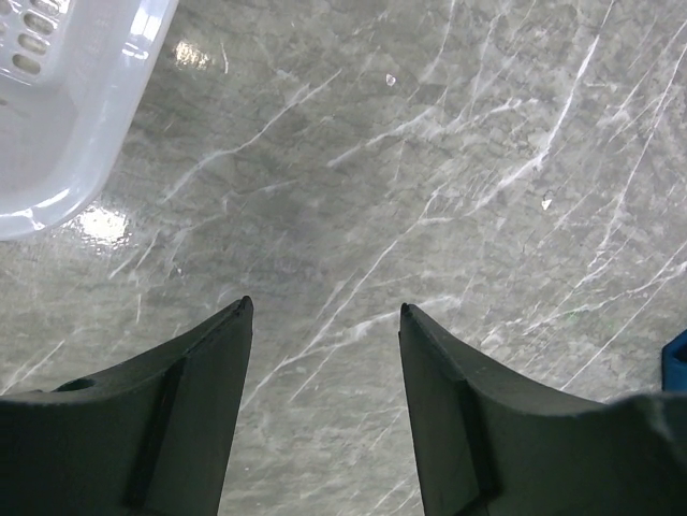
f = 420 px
Does the white basket @ <54, 119> fall at a range of less than 10cm from the camera?
Answer: no
how far apart the white basket @ <54, 119> and the spot at pixel <443, 289>
Use centimeters. Roughly is fine. Tell me briefly.
Answer: 28cm
Estimate how far from the lens the spot at pixel <443, 289> is. Use centimeters. Roughly is fine. Tell me briefly.
Answer: 34cm from the camera.
For the spot at pixel <485, 425> and the spot at pixel <203, 346>, which is farther from the camera? Tell me briefly.
Answer: My answer is the spot at pixel <203, 346>.
How far away from the viewer does the spot at pixel <642, 227> sit, in centimeters? Roughly is fine. Tell me briefly.
Answer: It's 41cm away.
How far is the spot at pixel <322, 428> from me, looking through this camera, in centimeters? Roughly is fine. Tell me briefly.
Answer: The depth is 35cm.
Does the spot at pixel <458, 220> lie beyond 20cm of the camera?
Answer: yes
What's the range from the camera to the spot at pixel <327, 89>, in centimeters? Roughly is fine. Tell me briefly.
Answer: It's about 25cm away.
